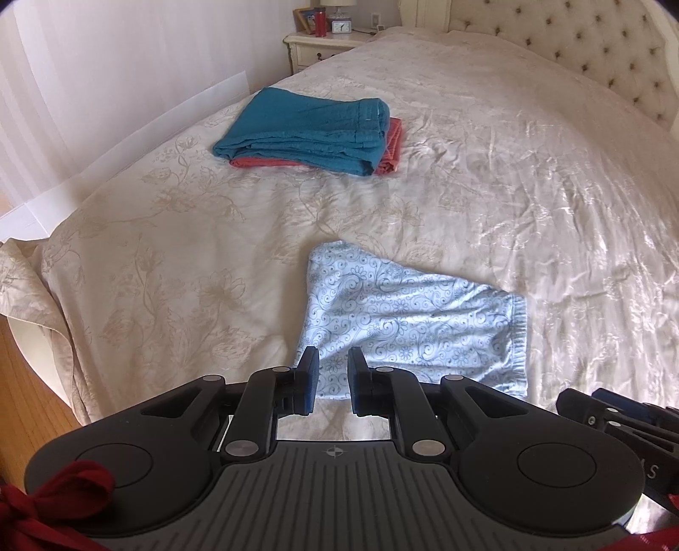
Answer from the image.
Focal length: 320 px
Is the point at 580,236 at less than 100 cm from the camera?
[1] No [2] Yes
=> 2
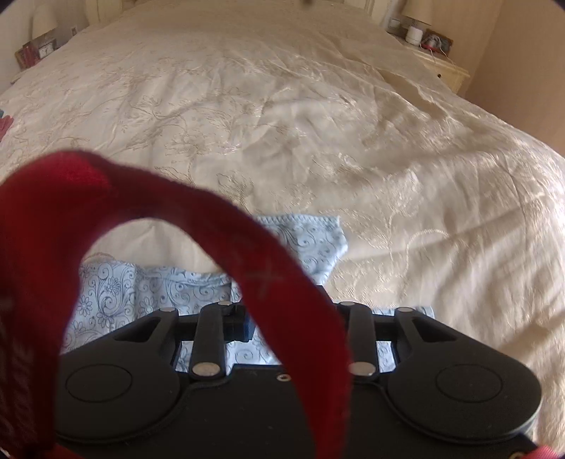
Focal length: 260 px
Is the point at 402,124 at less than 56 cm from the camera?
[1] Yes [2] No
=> 1
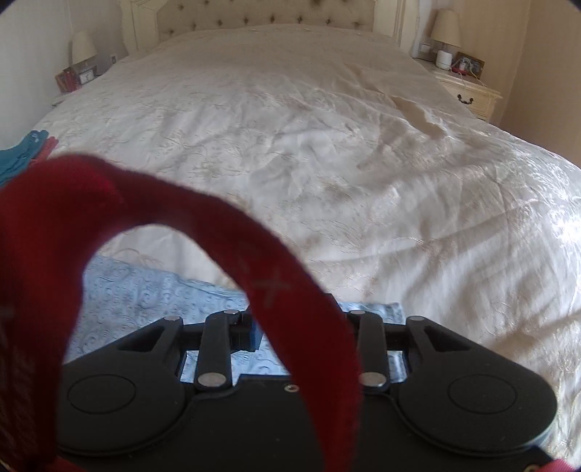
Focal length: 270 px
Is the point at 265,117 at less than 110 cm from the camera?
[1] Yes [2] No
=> 1
